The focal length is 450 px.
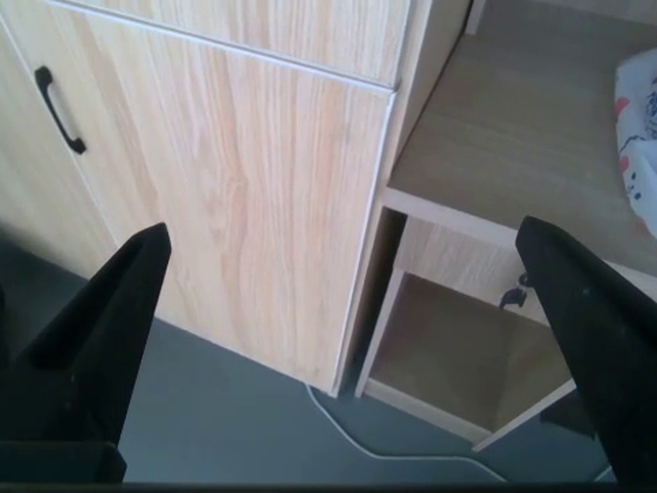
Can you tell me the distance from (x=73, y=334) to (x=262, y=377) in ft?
3.11

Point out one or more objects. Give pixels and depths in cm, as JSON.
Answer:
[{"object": "light wood cabinet", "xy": [259, 178], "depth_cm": 49.9}]

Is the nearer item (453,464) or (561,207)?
(561,207)

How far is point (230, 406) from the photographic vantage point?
952 millimetres

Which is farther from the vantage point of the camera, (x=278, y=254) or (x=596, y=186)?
(x=278, y=254)

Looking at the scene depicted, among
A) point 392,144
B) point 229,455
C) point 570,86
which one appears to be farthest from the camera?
point 229,455

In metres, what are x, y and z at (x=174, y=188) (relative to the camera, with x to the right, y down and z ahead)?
(-0.195, -0.074, 0.574)

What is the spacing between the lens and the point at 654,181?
426mm

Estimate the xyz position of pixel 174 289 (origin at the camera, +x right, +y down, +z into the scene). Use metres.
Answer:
(-0.279, 0.079, 0.820)

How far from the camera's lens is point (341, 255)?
0.55 m

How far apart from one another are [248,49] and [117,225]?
0.45m

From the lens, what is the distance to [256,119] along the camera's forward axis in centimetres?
43.7

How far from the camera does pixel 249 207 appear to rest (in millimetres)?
544

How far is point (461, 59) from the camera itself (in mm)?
584

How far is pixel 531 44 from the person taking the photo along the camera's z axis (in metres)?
0.61

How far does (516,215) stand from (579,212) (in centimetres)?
6.1

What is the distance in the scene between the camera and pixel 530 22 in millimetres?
637

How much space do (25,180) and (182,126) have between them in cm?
43.4
